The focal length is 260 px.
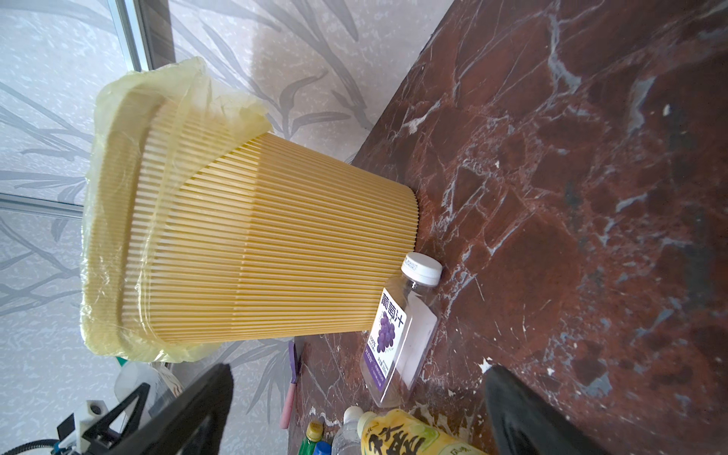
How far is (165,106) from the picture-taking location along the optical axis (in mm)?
213

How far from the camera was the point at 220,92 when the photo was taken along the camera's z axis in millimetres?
248

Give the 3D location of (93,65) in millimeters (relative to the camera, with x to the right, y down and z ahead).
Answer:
(-426, -252, 418)

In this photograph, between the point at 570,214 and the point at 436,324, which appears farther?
the point at 436,324

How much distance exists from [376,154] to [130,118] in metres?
0.350

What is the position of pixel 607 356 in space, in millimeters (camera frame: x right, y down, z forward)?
(147, 69, 148)

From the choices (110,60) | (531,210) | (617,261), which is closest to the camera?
(617,261)

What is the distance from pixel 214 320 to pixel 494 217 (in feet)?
0.894

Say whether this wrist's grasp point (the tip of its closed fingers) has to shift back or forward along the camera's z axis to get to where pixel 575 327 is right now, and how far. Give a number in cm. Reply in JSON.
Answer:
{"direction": "forward", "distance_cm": 7.0}

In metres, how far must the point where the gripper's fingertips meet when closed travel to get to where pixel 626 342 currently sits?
0.160

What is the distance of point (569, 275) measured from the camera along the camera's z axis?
17.1 cm

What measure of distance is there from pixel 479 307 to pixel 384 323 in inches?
4.15

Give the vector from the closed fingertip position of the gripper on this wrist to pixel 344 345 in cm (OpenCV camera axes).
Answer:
(-1.9, 15.1, 38.0)

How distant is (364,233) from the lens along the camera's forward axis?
0.960 ft

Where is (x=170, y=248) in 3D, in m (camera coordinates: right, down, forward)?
(-0.149, 0.014, 0.208)

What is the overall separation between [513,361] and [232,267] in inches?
9.63

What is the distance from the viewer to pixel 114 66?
0.421 meters

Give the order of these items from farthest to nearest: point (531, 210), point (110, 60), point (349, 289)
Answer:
1. point (110, 60)
2. point (349, 289)
3. point (531, 210)

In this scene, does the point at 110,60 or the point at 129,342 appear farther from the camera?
the point at 110,60

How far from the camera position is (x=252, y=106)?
0.250 m

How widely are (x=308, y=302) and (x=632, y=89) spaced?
29.6cm

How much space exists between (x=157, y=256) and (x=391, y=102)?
39.9 cm

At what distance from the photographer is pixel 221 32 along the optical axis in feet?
1.260

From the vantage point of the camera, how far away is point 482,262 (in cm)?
23.4

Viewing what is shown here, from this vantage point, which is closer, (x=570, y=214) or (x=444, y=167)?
(x=570, y=214)

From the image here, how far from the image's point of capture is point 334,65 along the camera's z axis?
1.403 ft

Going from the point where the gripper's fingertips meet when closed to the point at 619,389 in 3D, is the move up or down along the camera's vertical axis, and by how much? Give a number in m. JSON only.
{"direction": "down", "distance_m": 0.033}
